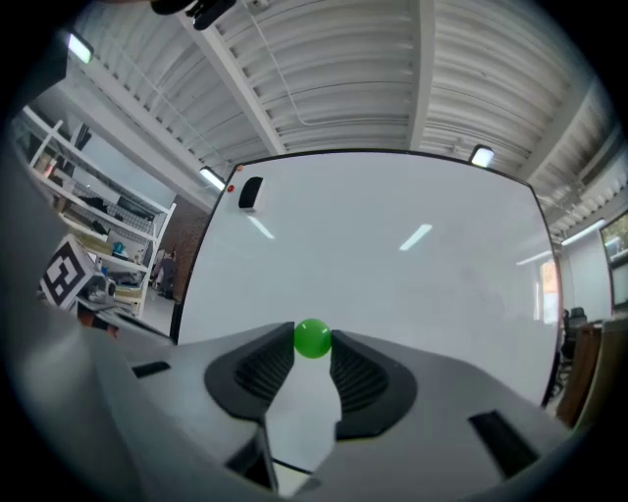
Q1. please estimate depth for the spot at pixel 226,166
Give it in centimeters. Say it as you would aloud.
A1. Two hundred seven centimetres

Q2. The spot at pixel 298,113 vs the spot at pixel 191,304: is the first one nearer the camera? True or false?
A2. False

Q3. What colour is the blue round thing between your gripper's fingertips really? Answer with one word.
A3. Green

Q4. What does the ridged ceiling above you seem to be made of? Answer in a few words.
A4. Corrugated metal, painted white

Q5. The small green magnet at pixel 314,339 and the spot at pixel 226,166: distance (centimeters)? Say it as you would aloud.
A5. Two hundred eighty-four centimetres

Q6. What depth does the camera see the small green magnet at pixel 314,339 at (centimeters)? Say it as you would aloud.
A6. Ten centimetres

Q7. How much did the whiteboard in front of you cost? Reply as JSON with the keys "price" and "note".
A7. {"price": null, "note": "The whiteboard's price can't be told from the photo."}

